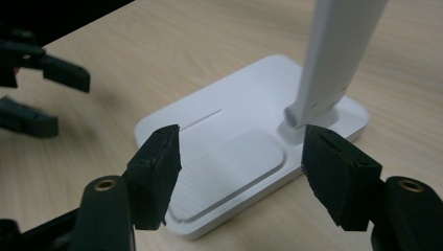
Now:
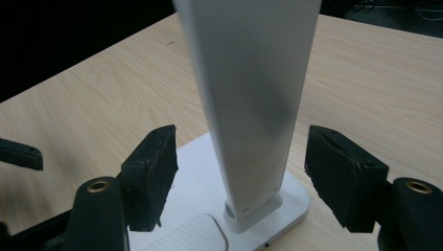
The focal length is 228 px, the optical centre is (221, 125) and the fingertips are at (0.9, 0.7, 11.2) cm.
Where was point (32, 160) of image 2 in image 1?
[81, 79]
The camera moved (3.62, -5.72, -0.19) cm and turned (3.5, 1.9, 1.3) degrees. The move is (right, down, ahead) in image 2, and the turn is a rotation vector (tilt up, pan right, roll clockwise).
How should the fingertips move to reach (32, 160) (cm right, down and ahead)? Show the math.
Match in image 1: (81, 79)
Lens distortion: small
Without the rotation = (81, 79) rotated by (-3.5, -1.9, -1.3) degrees = (71, 96)
Parallax in y = 96 - 160 = -64 px
Pixels from centre = 96 - 125 = -29 px
Depth = (focal length × move down - pixels from centre × move ahead) / parallax = (228 × (-5.72) - (-29) × (-0.19)) / (-64) = (-1304.16 - 5.51) / (-64) = -1309.67 / (-64) = 20.5 cm
Right of the camera = (x - centre x) × depth / focal length = (32 - 221) × 20.5 / 228 = -17.0 cm
Down from the camera = (y - centre y) × depth / focal length = (160 - 125) × 20.5 / 228 = 3.1 cm
From the fingertips = (right, down, depth) - fingertips = (-17.0, 3.1, 20.5) - (0.9, 0.7, 11.2) = (-17.9, 2.4, 9.3) cm
Between the fingers? no
